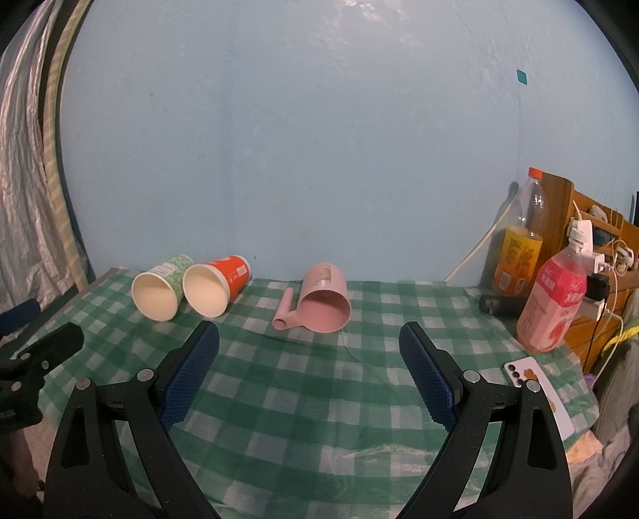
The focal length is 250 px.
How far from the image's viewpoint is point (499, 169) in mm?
348

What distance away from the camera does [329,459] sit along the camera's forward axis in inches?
6.79

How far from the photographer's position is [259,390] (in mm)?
249

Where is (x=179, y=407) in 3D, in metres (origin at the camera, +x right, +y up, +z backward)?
(-0.045, -0.051, -0.065)

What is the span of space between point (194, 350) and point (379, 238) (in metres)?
0.39

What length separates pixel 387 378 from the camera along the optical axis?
0.26 metres

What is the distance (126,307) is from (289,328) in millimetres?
313

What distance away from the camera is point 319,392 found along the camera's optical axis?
0.25 metres

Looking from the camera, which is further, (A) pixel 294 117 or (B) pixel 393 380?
(A) pixel 294 117

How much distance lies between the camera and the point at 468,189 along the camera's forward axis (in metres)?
0.38

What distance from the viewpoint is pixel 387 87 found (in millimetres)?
319

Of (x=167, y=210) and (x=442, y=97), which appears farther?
(x=167, y=210)

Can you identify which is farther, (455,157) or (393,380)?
(455,157)

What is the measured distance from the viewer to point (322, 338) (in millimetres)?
335

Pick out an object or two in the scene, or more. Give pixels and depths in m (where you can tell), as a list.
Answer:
- pink drink bottle (553, 304)
- pink cup (324, 304): 0.373 m
- orange drink bottle (519, 248): 0.331 m
- phone (555, 407)

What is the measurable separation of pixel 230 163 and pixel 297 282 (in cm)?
25.5

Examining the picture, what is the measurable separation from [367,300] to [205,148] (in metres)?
0.40

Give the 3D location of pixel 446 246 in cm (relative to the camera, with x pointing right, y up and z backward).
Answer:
(26.4, 2.6, -42.4)
